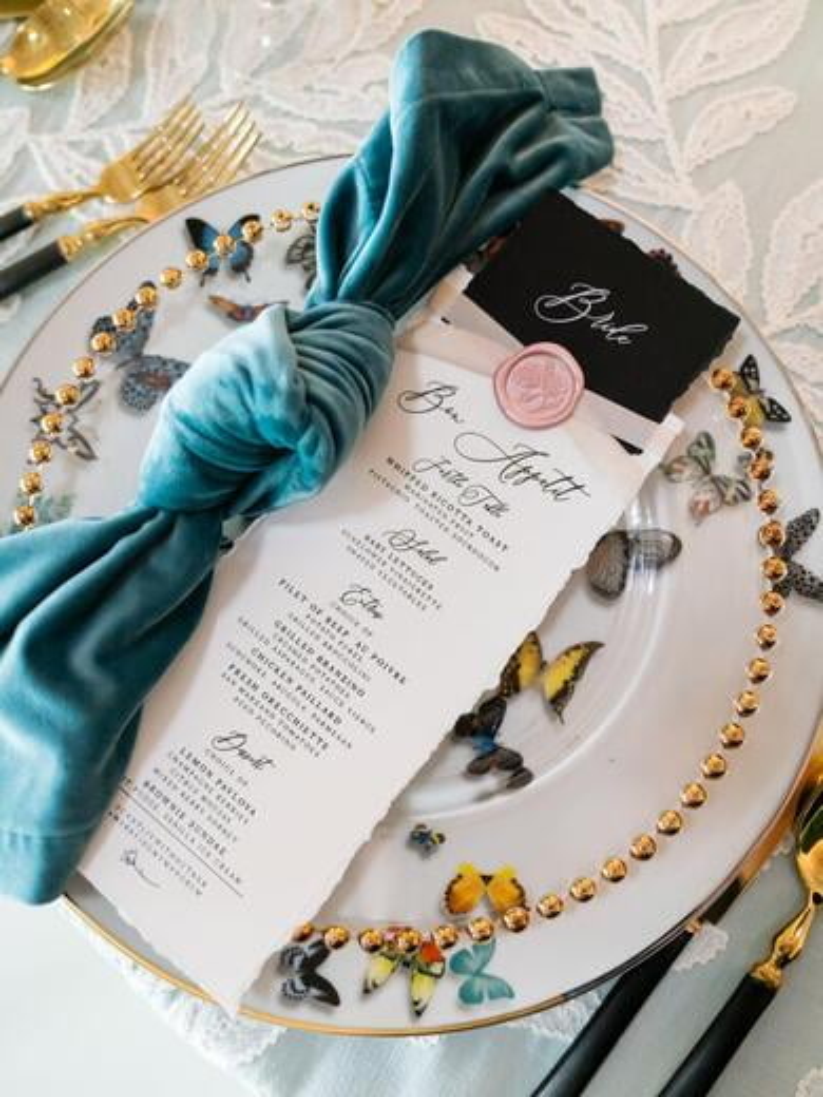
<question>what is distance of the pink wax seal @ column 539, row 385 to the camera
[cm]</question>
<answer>58.2</answer>
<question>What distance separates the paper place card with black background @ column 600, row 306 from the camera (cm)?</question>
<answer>59.2</answer>
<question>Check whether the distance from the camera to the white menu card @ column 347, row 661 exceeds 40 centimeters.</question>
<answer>yes</answer>
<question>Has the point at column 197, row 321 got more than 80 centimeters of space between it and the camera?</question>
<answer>no</answer>
